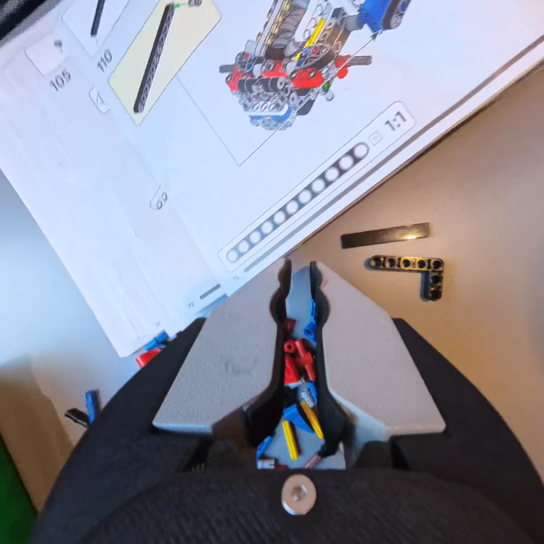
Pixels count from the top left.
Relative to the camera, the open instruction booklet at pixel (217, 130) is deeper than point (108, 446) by 3.9 inches.
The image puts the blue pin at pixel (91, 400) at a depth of 7.5 inches.
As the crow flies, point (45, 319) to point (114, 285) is 2.2 inches.
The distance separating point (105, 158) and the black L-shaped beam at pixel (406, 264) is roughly 7.3 inches.
